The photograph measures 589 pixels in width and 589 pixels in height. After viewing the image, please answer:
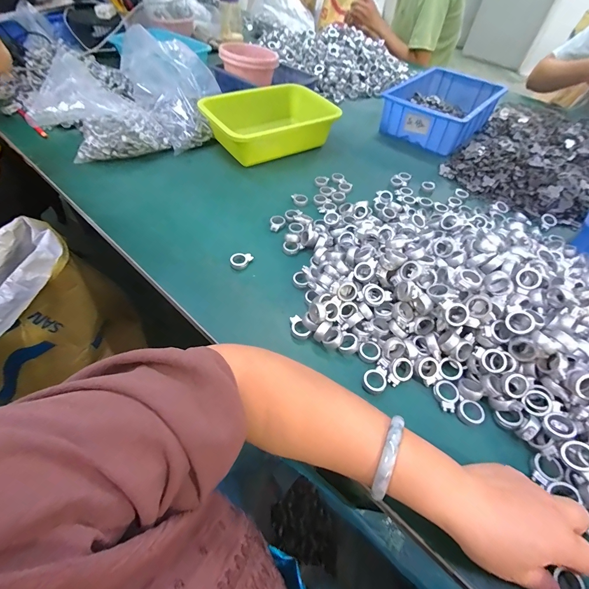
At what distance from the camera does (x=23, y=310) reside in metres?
0.670

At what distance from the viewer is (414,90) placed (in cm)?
78.6

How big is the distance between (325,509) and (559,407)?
0.714 metres

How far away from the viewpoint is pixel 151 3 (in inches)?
37.66

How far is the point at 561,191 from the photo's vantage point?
55.9 centimetres

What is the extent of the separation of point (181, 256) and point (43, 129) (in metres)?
0.479

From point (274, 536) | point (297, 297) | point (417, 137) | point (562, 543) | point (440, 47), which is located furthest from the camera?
point (440, 47)

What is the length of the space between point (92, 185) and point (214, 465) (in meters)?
0.585

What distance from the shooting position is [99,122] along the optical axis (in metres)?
0.573

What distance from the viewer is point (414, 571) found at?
316 millimetres

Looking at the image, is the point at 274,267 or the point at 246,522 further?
the point at 274,267

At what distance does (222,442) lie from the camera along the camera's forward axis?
200 mm

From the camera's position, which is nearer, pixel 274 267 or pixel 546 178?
pixel 274 267

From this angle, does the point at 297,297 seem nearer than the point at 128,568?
No

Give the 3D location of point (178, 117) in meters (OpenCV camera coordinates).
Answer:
(-0.244, -0.374, 0.646)

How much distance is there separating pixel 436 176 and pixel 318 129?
0.890 feet

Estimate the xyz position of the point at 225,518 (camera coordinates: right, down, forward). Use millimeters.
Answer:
(-56, 182, 249)

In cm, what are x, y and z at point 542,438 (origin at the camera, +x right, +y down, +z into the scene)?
(25.1, 14.6, 31.1)

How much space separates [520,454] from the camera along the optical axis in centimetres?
31.1

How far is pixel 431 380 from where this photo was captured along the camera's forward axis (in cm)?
34.8

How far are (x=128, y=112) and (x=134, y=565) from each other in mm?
691

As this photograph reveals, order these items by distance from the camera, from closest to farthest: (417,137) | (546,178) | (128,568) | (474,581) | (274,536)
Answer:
1. (128,568)
2. (474,581)
3. (546,178)
4. (417,137)
5. (274,536)

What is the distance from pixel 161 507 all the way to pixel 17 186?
93.4cm
